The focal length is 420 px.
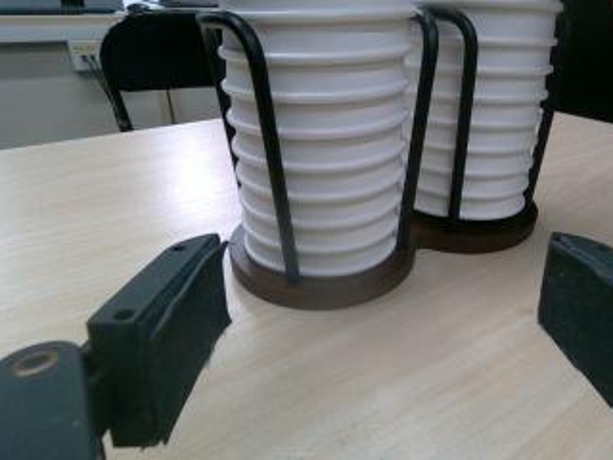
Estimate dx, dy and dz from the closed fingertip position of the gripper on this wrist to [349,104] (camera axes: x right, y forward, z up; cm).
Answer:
(-0.2, 5.4, 5.8)

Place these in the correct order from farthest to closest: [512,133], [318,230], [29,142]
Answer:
1. [29,142]
2. [512,133]
3. [318,230]

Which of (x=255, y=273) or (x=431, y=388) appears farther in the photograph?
(x=255, y=273)

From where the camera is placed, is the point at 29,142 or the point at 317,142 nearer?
the point at 317,142

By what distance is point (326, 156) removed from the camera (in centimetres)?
17.7

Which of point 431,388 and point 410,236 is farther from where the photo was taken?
point 410,236

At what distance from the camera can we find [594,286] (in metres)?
0.073

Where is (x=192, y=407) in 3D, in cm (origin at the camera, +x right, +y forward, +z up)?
(-4.3, 16.1, -6.7)

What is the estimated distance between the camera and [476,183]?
228 mm

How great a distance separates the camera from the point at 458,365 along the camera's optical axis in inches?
6.68

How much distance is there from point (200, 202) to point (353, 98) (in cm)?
18.8

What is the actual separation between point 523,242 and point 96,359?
0.814 feet

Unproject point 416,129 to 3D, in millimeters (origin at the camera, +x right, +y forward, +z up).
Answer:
(53, 197, 48)

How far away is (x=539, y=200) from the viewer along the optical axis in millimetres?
301

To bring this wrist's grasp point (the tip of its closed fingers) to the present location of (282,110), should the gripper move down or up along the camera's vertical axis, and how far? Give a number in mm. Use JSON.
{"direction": "up", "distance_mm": 56}

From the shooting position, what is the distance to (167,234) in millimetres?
280

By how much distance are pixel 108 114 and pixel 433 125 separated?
1488 mm

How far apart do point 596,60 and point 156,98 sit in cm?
130.1

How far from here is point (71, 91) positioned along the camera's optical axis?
140.0cm

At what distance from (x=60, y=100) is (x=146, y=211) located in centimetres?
134.2

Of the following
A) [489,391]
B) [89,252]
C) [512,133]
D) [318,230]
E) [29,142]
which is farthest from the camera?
[29,142]

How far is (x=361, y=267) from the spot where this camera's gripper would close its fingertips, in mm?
98

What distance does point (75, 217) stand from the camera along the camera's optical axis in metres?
0.305

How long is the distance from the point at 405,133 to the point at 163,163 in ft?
0.864

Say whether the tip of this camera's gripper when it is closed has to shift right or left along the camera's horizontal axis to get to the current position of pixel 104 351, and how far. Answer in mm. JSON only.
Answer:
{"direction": "left", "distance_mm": 52}

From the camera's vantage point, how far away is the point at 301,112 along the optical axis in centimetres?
16.7

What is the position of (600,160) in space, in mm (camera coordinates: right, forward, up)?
(279, 370, 67)
